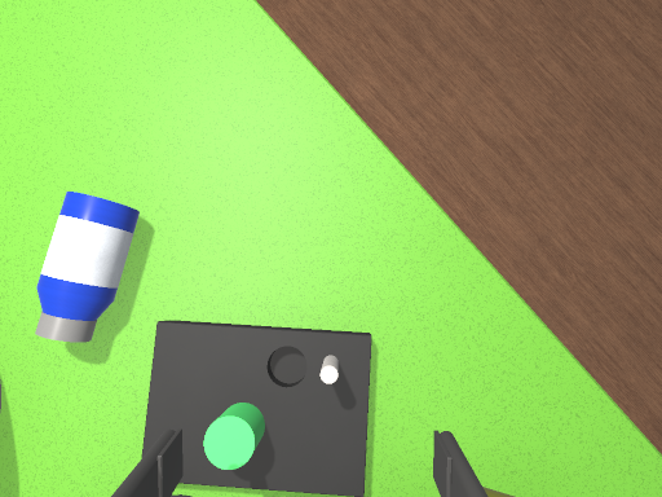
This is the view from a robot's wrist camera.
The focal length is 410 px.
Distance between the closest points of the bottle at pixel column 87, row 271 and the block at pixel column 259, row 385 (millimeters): 33
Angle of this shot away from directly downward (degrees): 8
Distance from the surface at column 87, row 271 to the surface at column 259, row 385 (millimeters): 121
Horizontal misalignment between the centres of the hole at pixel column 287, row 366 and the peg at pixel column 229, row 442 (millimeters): 43
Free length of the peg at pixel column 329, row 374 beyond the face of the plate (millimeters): 41
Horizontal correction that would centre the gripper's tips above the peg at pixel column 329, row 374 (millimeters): 24
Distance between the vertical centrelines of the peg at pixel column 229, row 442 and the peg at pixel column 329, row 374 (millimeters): 64
